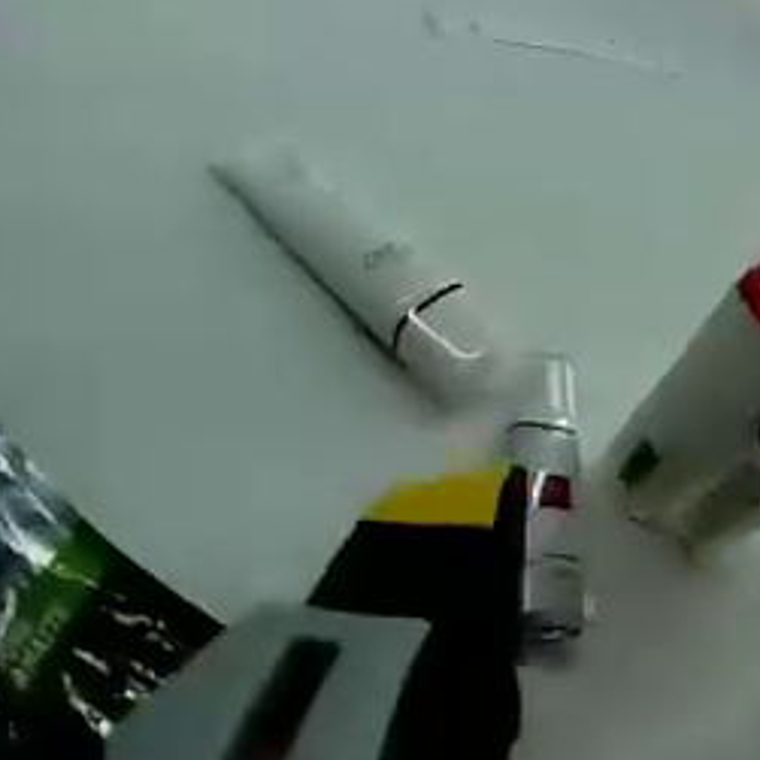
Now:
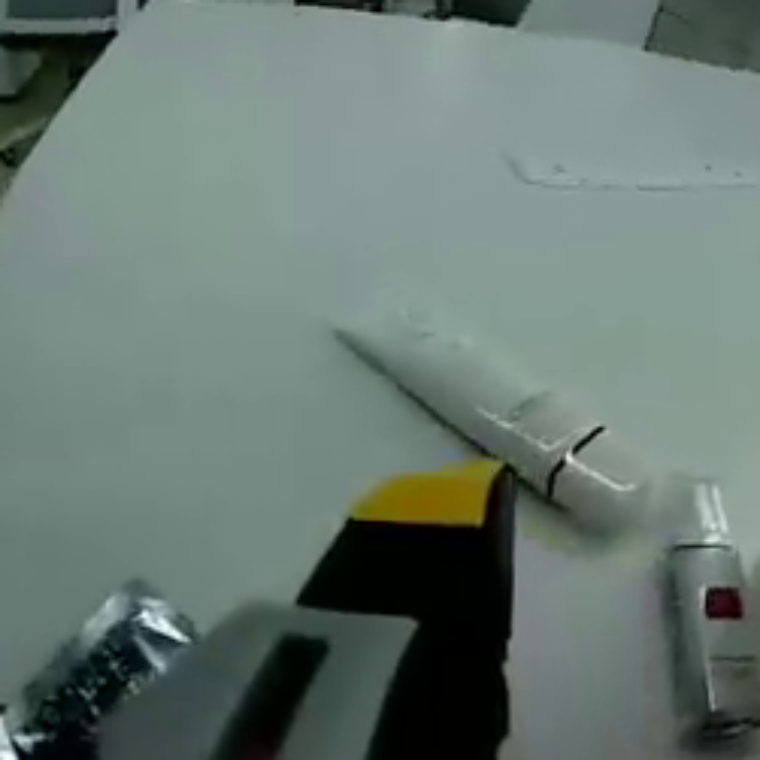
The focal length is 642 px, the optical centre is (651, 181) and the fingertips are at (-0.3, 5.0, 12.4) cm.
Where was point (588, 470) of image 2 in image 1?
[431, 332]
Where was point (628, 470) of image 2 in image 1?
[473, 336]
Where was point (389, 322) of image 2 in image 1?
[266, 160]
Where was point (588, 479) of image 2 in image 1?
[432, 342]
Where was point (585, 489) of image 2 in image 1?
[428, 351]
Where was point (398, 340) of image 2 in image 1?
[270, 179]
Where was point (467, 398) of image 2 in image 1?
[326, 240]
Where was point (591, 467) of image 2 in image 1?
[435, 329]
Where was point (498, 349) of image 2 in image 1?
[366, 195]
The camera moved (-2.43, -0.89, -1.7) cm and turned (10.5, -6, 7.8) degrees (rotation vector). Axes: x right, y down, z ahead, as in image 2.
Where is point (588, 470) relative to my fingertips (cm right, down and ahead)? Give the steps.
Match in image 1: (431, 332)
Lens distortion: too large to triangulate
Depth ~ 25.7 cm
Right of the camera ~ -2.7 cm
Down from the camera ~ 12.5 cm
Offset = (right, down, depth) - fingertips = (-2.7, 12.5, 25.7) - (-0.3, 5.0, 12.4) = (-2.4, 7.5, 13.3) cm
Between the fingers? no
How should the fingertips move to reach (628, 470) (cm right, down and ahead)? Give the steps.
Match in image 1: (473, 336)
Lens distortion: too large to triangulate
Depth ~ 26.4 cm
Right of the camera ~ -1.0 cm
Down from the camera ~ 12.8 cm
Offset = (right, down, depth) - fingertips = (-1.0, 12.8, 26.4) - (-0.3, 5.0, 12.4) = (-0.7, 7.8, 14.0) cm
Between the fingers? no
